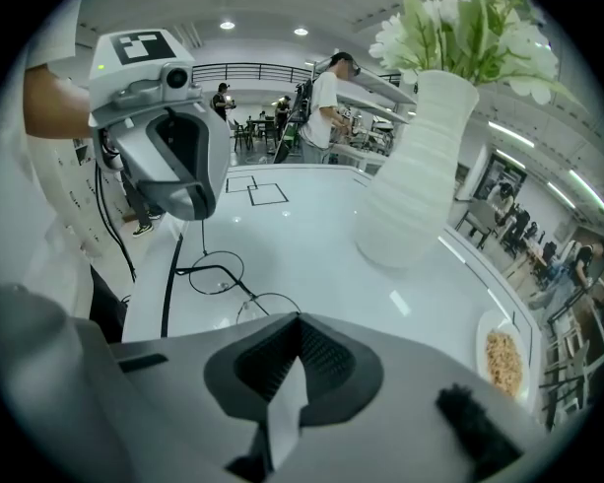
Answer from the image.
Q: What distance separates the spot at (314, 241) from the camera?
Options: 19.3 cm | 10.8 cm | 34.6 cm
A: 19.3 cm
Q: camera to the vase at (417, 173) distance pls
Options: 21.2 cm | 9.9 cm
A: 9.9 cm
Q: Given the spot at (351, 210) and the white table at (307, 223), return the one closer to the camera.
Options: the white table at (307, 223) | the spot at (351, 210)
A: the white table at (307, 223)
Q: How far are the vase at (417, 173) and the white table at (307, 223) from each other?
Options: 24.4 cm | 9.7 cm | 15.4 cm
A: 15.4 cm
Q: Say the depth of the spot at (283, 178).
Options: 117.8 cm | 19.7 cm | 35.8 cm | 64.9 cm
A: 35.8 cm
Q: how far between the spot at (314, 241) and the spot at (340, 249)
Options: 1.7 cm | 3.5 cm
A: 3.5 cm
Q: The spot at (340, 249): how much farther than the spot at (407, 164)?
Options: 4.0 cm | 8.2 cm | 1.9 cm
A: 8.2 cm
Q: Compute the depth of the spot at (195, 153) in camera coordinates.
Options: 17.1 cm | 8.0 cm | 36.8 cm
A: 8.0 cm
